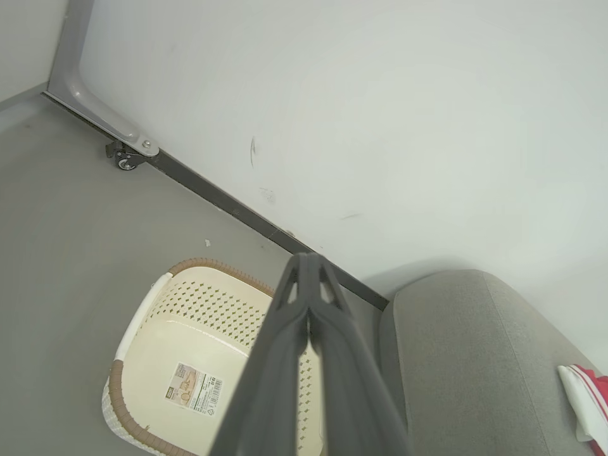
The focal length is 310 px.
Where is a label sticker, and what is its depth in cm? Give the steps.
Pixel: (194, 390)
Opposite edges: (171, 380), (218, 398)
Span in the image = sqrt((218 - 171)^2 + (398 - 380)^2) = 50 px
True span ≈ 7.9 cm
Depth = focal length * true span / span in the image = 310 * 7.9 / 50 = 49.0 cm
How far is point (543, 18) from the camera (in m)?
0.421
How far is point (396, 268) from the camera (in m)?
0.807
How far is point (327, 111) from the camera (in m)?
0.551
